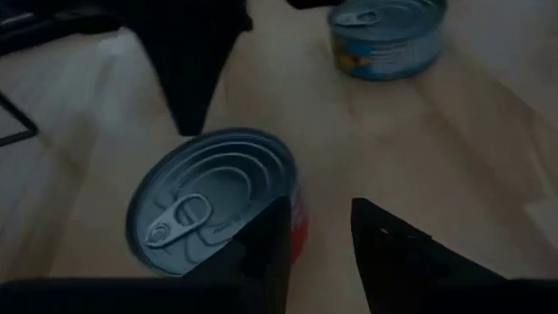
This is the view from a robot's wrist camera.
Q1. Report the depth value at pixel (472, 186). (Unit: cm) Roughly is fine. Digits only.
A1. 16

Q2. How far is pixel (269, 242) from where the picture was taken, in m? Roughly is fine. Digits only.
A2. 0.07

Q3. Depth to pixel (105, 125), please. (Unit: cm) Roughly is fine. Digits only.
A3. 29

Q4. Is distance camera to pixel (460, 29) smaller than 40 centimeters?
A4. yes

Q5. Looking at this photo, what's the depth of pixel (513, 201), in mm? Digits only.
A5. 148

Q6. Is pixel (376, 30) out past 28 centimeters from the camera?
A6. no

